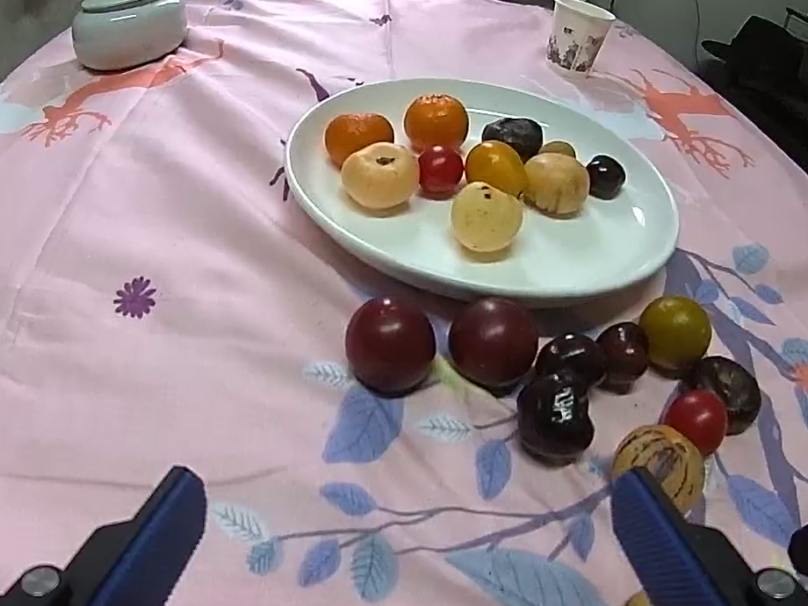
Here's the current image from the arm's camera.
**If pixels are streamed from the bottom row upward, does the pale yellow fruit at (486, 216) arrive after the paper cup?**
No

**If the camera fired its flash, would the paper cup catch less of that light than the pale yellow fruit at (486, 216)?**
Yes

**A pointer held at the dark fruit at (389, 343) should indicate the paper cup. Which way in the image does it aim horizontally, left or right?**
Right

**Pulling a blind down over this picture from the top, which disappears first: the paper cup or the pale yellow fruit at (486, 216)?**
The paper cup

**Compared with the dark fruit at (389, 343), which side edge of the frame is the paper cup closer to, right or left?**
Right

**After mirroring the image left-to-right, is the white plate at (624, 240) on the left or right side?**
Left

